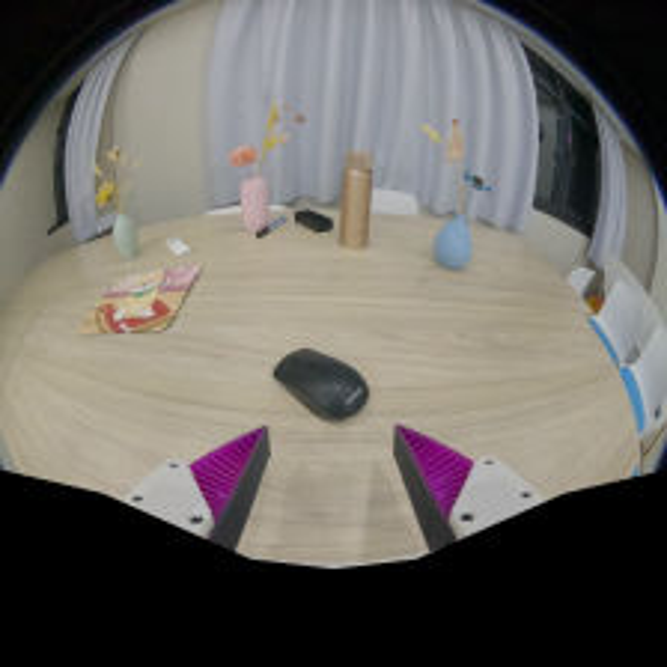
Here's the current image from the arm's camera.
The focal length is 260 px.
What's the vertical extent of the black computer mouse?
The black computer mouse stands 3.0 cm high.

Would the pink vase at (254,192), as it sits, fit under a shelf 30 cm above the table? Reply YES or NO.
YES

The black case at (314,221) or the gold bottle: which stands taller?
Of the black case at (314,221) and the gold bottle, the gold bottle is taller.

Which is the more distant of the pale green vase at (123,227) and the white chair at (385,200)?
Between the pale green vase at (123,227) and the white chair at (385,200), the object deeper in the scene is the white chair.

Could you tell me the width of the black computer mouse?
The black computer mouse is roughly 5.9 cm across.

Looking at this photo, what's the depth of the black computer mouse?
Seen from the camera, the black computer mouse lies at a depth of 25.4 cm.

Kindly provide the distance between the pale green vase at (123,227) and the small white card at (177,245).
The distance of the pale green vase at (123,227) from the small white card at (177,245) is about 17.8 cm.

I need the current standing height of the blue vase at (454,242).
As it sits, the blue vase at (454,242) is 11.3 cm tall.

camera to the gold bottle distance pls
The image puts the gold bottle at a depth of 43.7 cm.

